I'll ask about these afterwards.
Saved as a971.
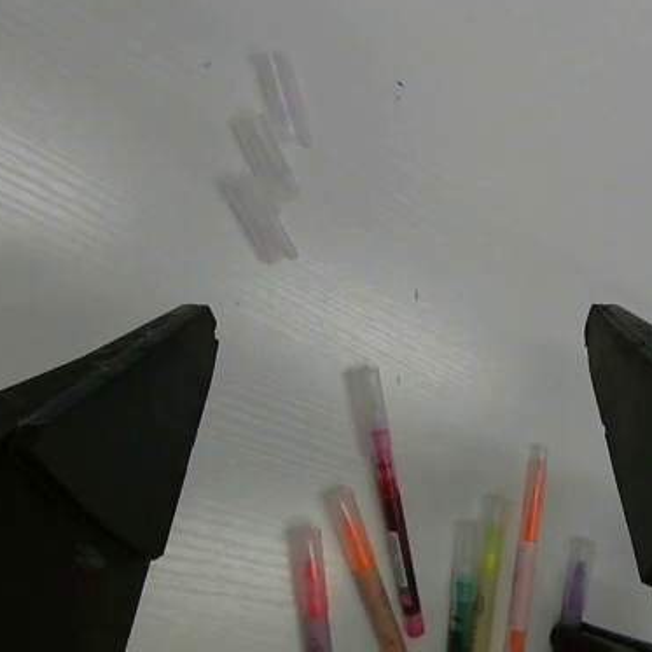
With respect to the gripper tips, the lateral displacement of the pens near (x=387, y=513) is 1.3 centimeters left.
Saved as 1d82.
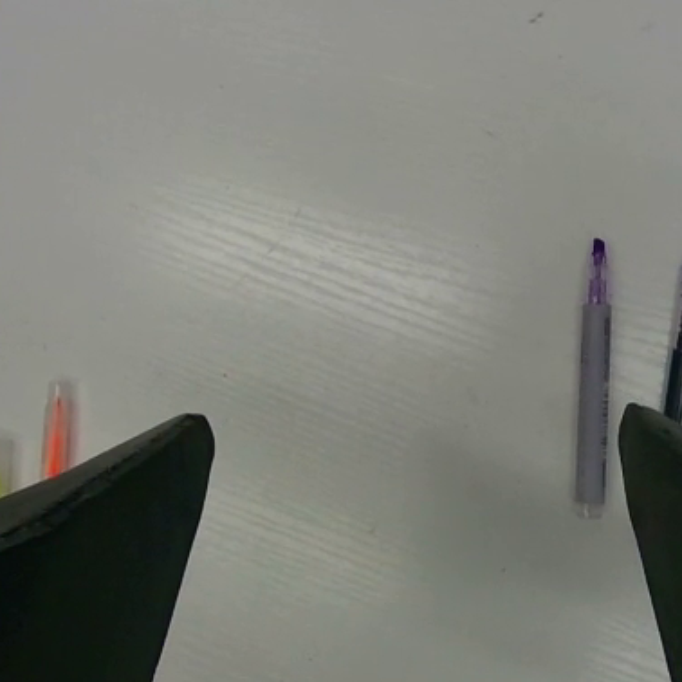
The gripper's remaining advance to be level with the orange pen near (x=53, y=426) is 8.8 centimeters.
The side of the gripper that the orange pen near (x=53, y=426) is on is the left.
